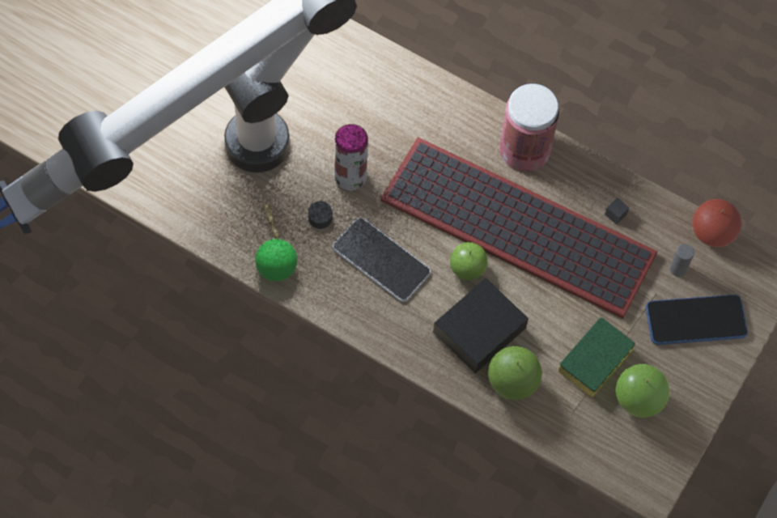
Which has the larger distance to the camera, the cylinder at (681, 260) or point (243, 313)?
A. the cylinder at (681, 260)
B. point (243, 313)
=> B
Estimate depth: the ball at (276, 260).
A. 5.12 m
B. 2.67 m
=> B
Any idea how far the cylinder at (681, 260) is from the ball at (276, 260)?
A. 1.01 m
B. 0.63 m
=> B
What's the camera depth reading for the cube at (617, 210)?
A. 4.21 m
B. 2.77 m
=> B
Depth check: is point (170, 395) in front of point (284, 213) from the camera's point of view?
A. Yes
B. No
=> B
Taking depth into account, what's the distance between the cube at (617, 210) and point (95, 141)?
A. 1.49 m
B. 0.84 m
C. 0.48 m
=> B
